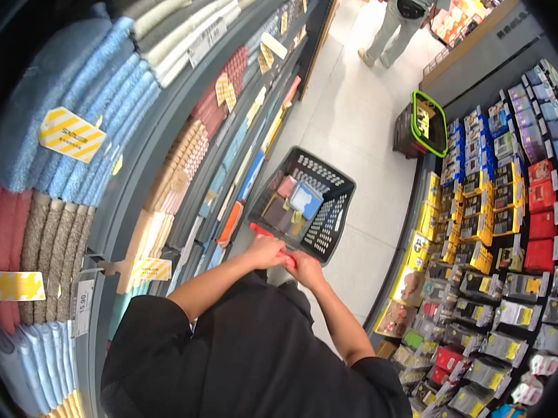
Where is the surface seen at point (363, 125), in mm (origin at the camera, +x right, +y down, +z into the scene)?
(820, -811, 1856)

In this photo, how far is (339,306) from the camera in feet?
1.569

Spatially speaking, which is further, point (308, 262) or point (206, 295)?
point (308, 262)

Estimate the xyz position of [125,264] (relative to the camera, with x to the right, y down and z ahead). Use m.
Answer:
(-0.289, 0.105, 0.319)

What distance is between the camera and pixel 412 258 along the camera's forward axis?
149.6 cm

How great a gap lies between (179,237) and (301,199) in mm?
970

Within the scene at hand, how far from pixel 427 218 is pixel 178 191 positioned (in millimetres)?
1931

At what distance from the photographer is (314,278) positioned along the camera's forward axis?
0.545 m

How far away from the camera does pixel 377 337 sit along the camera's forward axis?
1.464 metres

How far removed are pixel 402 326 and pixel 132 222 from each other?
6.899 ft

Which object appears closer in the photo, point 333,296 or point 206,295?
point 206,295

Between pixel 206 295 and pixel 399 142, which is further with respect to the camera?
pixel 399 142

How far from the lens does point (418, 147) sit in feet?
5.032

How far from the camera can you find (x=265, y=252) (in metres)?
0.530

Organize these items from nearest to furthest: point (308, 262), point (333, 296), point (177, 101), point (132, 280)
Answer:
point (177, 101) < point (132, 280) < point (333, 296) < point (308, 262)

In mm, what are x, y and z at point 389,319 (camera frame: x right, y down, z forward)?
(945, 922, 1456)

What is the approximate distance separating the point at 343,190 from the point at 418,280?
118.2 centimetres

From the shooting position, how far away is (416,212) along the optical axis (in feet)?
5.332

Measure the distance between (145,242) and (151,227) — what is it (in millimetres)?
35

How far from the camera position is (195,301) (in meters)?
0.384

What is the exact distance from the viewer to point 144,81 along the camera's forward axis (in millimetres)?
185

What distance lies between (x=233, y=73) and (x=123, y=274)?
462mm

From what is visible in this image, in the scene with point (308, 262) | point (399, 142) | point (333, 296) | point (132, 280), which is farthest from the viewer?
point (399, 142)
